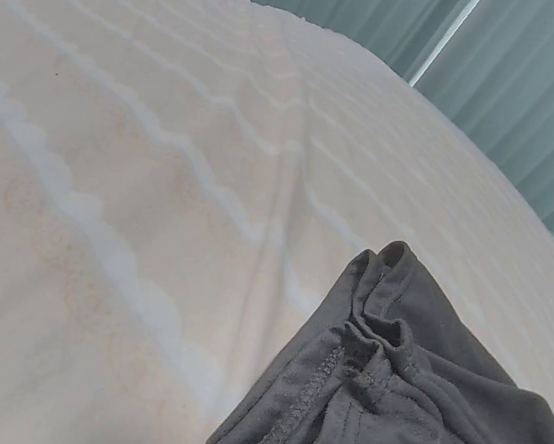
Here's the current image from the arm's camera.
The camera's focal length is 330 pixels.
How far back is pixel (104, 30) relative to pixel (9, 43), as seen by the camera? [centimeters]
Answer:
8.7
Compute the norm of the vector from pixel (108, 48) to pixel (104, 30). [centimeters]
Answer:
5.0
Tell me the distance from the viewpoint to pixel (278, 303). [centimeters]
Answer:
15.1
Am I right that pixel (405, 270) is closer to the camera than pixel (443, 153), or not? Write 1 for yes and 0 for no.
Answer:
1
